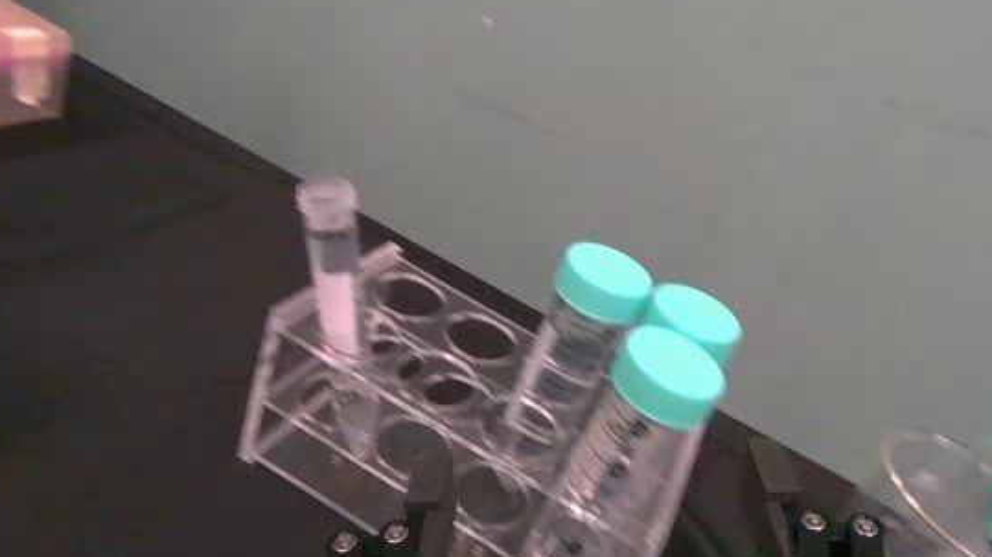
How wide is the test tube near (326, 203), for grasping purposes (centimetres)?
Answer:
Approx. 1.5 centimetres
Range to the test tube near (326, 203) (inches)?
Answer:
Approx. 9.5 inches
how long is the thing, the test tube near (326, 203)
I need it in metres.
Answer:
Approx. 0.064 metres
